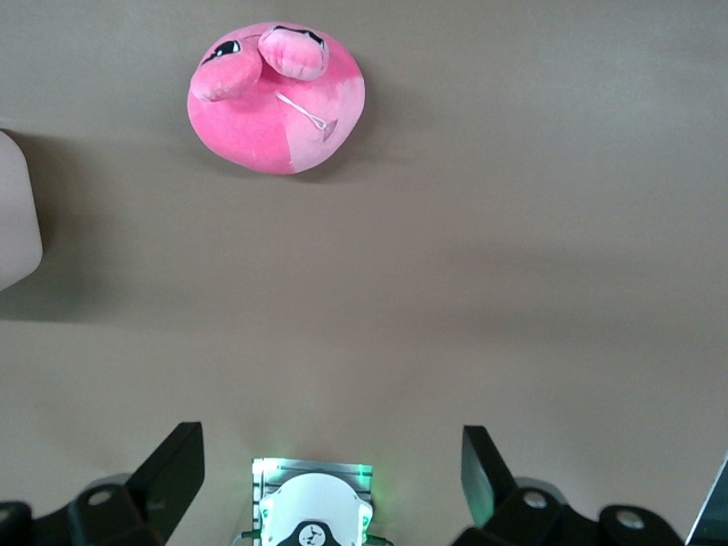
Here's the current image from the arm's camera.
pixel x=462, y=407/pixel x=256, y=47 closer to camera	pixel x=256, y=47
depth of pixel x=72, y=323 (m)	0.63
est. distance pixel x=462, y=407 to pixel x=667, y=303 (m)	0.33
